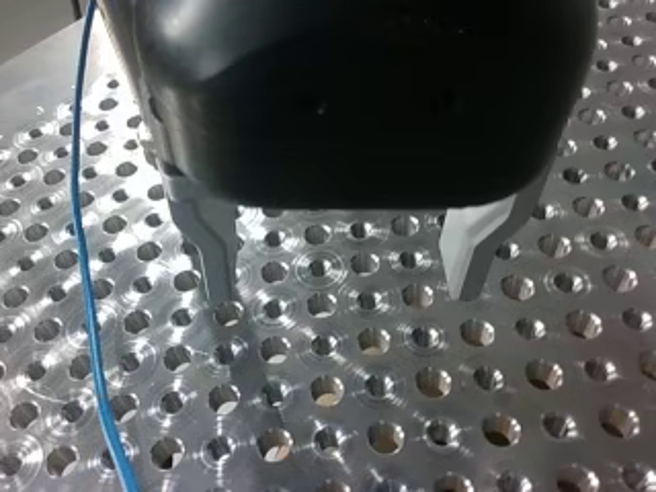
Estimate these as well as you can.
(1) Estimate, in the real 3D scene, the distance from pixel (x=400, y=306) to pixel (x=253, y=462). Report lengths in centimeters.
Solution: Close to 6 centimeters.
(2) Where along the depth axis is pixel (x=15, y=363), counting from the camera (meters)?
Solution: Its depth is about 0.18 meters.
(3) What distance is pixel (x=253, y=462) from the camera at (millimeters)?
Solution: Approximately 156 millimeters.
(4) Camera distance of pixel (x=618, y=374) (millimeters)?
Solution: Pixel (x=618, y=374) sits about 163 millimeters away.
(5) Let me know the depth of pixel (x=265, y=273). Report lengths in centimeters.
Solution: I'd say 20 centimeters.
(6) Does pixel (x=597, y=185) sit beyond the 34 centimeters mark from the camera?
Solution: no
